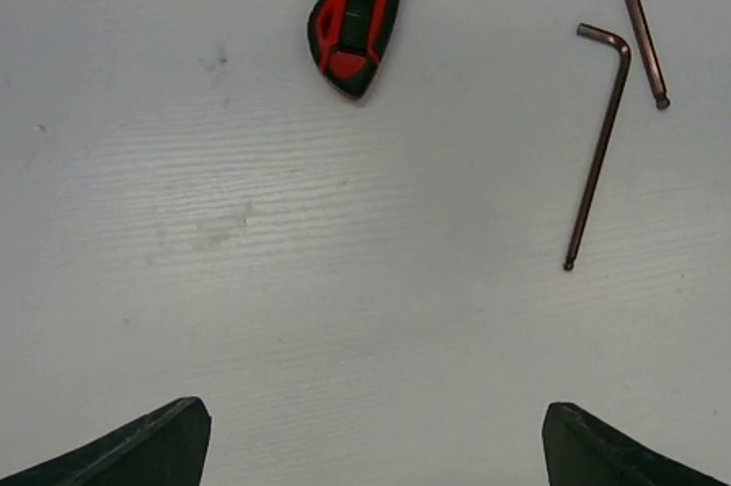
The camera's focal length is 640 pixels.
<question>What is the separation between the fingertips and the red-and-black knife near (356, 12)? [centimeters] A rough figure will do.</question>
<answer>24</answer>
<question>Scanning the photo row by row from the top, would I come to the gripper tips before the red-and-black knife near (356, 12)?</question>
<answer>no</answer>
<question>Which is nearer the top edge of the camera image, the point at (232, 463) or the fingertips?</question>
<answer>the fingertips</answer>
